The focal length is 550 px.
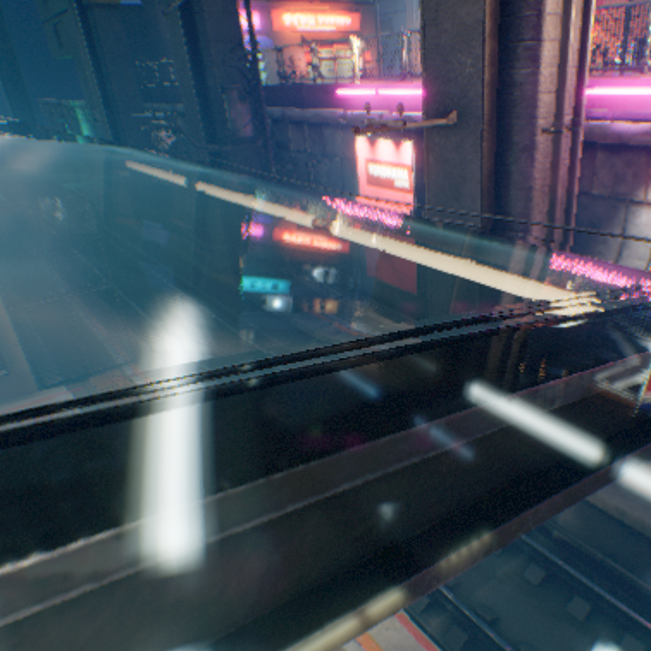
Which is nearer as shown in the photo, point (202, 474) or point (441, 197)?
point (202, 474)

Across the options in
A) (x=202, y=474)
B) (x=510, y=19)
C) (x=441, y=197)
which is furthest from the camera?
(x=441, y=197)

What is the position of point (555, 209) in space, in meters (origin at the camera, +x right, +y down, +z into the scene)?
(4.35, -2.17, 9.95)

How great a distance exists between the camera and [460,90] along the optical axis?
10173 mm

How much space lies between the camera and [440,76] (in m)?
10.5

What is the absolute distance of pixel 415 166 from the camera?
52.1 feet

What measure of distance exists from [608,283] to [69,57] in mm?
53211

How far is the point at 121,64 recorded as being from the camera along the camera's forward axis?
31518 millimetres

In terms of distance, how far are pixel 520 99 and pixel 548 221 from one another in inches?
86.8

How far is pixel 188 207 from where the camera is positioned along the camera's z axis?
34604 millimetres

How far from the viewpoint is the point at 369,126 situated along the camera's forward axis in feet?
32.1

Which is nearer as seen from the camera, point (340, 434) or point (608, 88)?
point (340, 434)

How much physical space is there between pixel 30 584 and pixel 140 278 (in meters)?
30.6

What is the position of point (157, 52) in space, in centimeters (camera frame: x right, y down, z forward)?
(-963, -1623, 3665)

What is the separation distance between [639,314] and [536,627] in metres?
9.48

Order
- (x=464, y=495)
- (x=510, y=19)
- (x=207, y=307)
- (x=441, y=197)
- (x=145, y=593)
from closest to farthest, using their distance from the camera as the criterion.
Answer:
(x=145, y=593), (x=464, y=495), (x=510, y=19), (x=441, y=197), (x=207, y=307)

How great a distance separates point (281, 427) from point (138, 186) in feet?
116

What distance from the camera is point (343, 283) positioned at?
2151cm

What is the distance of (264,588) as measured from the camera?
2.53ft

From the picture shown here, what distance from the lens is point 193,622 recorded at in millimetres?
725

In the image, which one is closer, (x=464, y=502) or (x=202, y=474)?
(x=202, y=474)

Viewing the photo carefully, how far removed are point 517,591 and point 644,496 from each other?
9.91 ft

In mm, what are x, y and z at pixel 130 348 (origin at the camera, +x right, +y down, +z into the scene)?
(-5504, 767, 17215)
